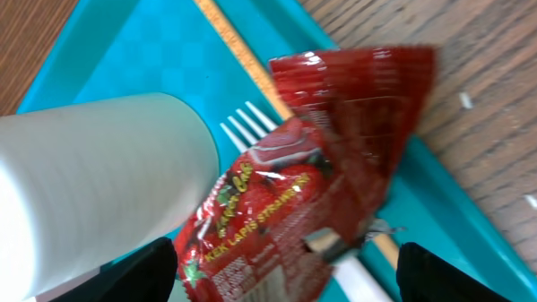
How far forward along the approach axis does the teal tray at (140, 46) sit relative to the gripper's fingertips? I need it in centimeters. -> 8.8
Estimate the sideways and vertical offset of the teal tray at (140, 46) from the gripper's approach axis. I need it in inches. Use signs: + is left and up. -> [+3.0, +2.2]
